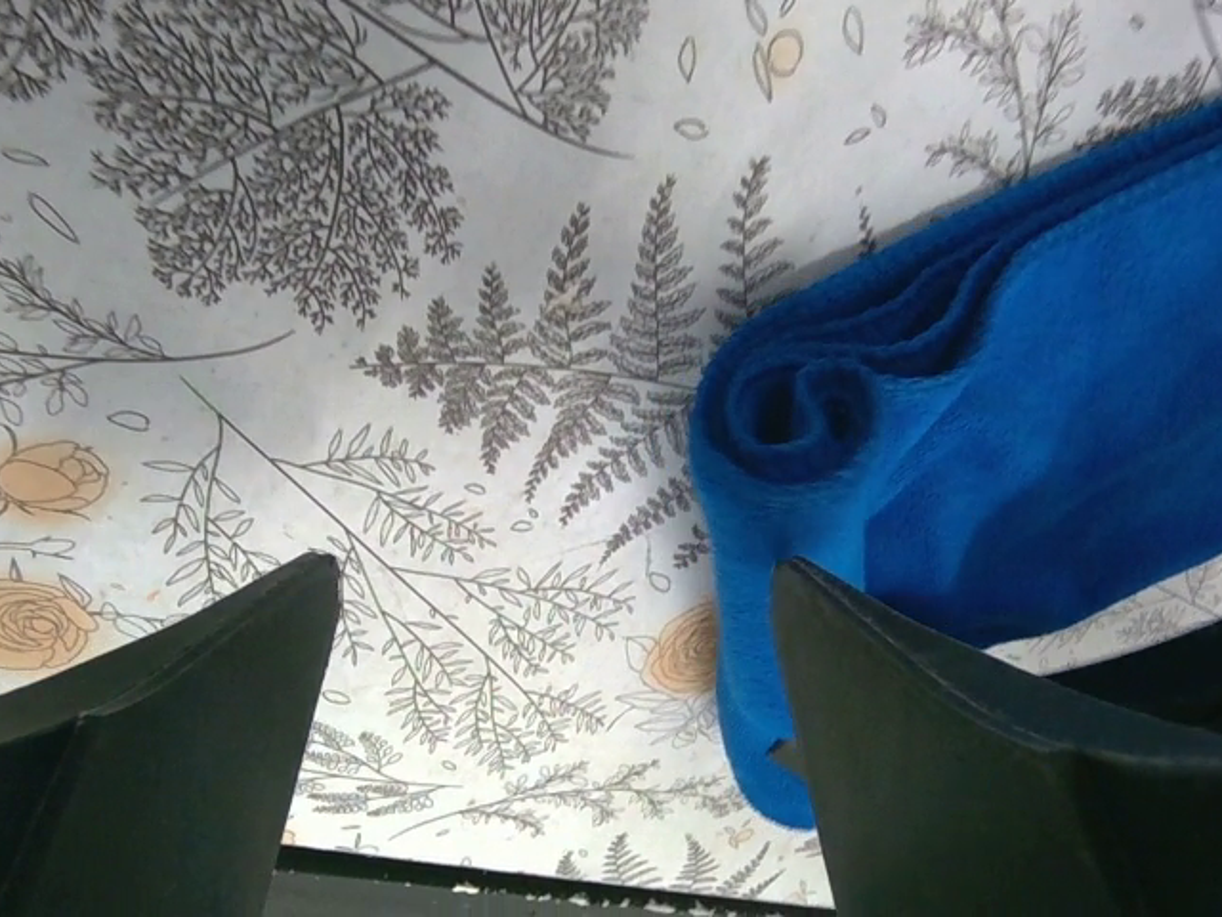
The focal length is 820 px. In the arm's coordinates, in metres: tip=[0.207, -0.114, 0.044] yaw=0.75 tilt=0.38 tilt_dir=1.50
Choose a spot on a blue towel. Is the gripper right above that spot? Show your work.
Blue towel: at (1054, 400)
Going straight down, the gripper lands at: (501, 446)
Gap right in the image ~ 0.142 m
Gap up in the image ~ -0.005 m (measured parallel to the ground, though from here the point appears above the landing spot)
Image right, in the arm's axes = (cos(yaw), sin(yaw)) = (cos(0.75), sin(0.75)) = (0.732, 0.682)
Image up, in the arm's axes = (-sin(yaw), cos(yaw)) = (-0.682, 0.732)
Move = gap right * image right + gap up * image up = 0.142 * (0.732, 0.682) + (-0.005) * (-0.682, 0.732) = (0.107, 0.093) m
Goal = tip + move = (0.207, -0.114) + (0.107, 0.093) = (0.314, -0.021) m
Length of the move = sqrt(0.107**2 + 0.093**2) = 0.142 m
Lined up (within 0.02 m)? 0.142 >= 0.02, so no
